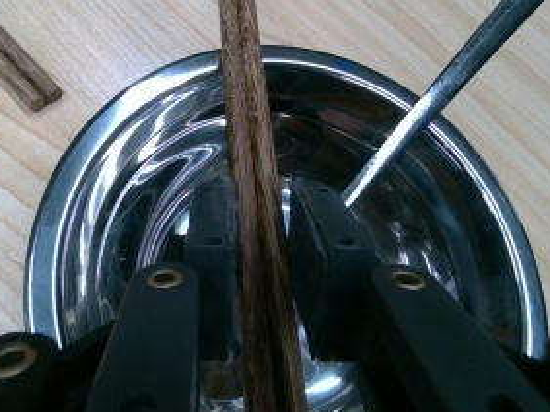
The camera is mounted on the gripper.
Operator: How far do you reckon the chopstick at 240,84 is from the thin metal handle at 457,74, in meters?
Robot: The chopstick at 240,84 and the thin metal handle at 457,74 sit about 0.071 m from each other.
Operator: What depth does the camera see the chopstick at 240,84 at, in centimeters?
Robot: The chopstick at 240,84 has a depth from the camera of 10.6 cm.
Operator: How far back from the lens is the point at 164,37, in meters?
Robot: The distance between the lens and the point at 164,37 is 0.184 m.
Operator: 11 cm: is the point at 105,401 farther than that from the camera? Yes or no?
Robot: no
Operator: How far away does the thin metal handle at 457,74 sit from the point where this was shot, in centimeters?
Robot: From the lens, the thin metal handle at 457,74 is about 13.5 cm away.
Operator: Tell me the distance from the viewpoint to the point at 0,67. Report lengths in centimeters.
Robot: The camera sees the point at 0,67 at a depth of 15.1 cm.
